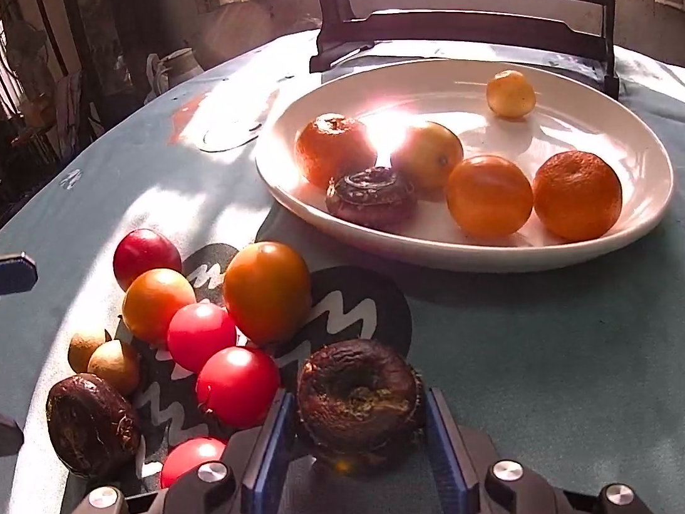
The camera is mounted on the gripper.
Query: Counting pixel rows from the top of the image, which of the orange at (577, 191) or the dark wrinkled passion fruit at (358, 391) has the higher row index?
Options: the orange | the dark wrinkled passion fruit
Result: the dark wrinkled passion fruit
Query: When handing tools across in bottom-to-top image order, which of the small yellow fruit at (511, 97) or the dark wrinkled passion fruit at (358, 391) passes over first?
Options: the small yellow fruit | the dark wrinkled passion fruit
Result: the dark wrinkled passion fruit
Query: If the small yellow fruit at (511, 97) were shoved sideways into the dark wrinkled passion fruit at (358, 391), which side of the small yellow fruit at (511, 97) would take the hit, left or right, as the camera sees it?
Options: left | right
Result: left
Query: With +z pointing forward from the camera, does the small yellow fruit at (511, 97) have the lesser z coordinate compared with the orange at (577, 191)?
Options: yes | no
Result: no
